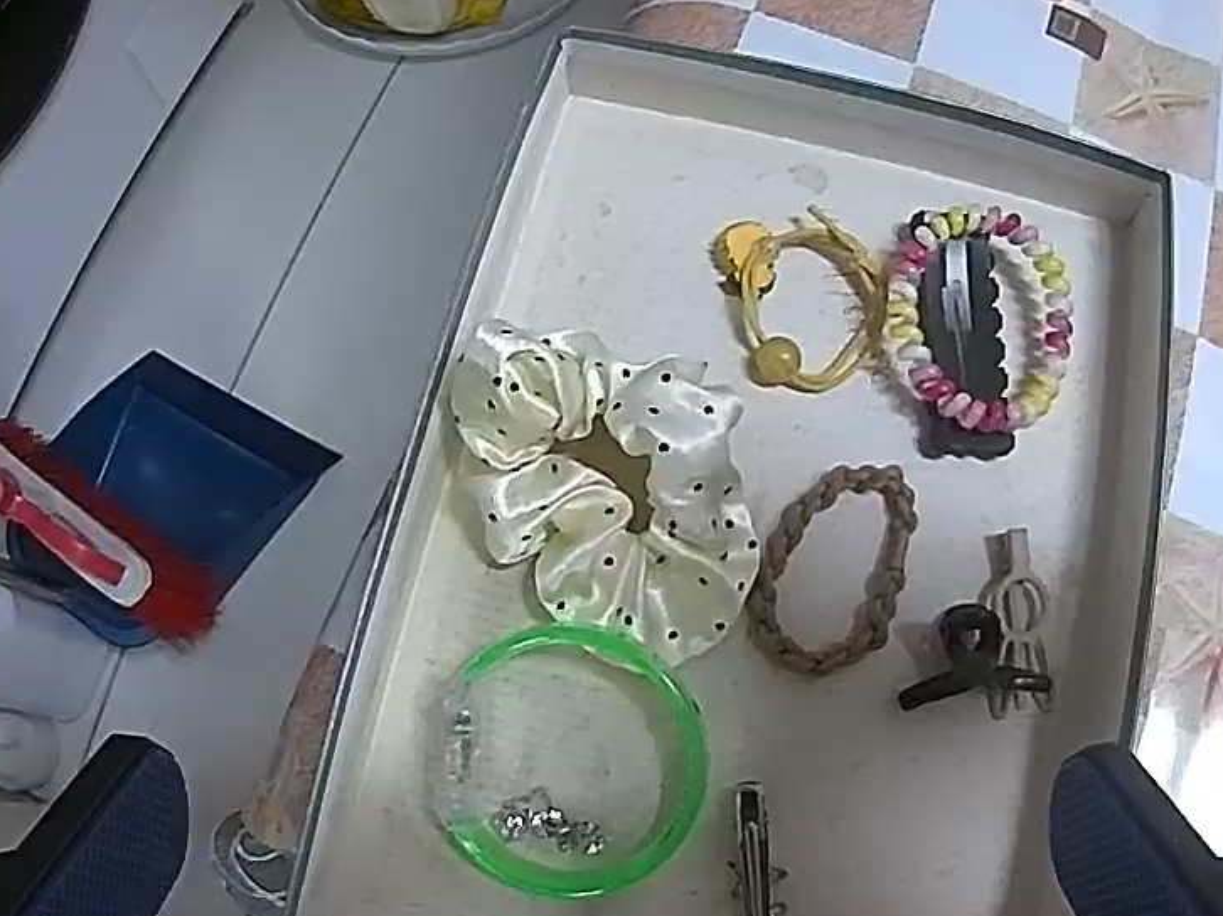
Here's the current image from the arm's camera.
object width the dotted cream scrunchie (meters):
0.085
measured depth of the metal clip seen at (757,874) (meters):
0.268
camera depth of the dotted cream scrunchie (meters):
0.287
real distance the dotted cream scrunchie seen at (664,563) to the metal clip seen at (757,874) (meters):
0.091
